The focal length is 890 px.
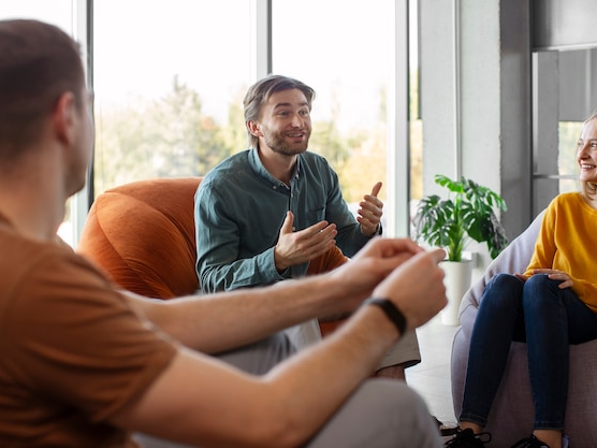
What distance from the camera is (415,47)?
638 cm

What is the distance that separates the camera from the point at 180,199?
10.9 feet

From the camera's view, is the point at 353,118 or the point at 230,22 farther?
the point at 353,118

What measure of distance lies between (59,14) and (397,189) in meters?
2.97

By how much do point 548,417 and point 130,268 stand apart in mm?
1425

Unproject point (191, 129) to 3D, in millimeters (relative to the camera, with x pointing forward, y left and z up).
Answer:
(5197, 622, 550)

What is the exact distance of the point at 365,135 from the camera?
6366mm

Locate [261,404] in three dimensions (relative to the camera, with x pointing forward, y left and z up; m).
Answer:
(1.15, 0.05, -0.23)

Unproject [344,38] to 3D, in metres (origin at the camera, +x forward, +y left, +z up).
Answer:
(6.08, -0.31, 1.27)

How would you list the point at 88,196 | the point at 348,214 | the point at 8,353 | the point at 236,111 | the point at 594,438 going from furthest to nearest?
the point at 236,111 > the point at 88,196 > the point at 348,214 > the point at 594,438 > the point at 8,353

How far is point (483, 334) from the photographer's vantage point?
2868 millimetres

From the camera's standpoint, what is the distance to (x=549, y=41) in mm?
5918

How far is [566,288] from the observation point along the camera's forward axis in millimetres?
2873

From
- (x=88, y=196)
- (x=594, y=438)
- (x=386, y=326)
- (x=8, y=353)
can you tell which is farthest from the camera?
(x=88, y=196)

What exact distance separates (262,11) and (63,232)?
71.4 inches

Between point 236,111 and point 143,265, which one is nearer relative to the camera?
point 143,265

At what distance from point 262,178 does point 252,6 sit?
7.82 feet

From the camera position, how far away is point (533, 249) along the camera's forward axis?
3.30 m

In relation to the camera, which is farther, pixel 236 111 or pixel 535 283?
pixel 236 111

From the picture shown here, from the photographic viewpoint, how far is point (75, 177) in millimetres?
1280

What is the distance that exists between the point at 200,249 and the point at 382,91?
3705 mm

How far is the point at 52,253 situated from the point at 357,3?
5.34 metres

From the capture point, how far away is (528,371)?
2.83 metres
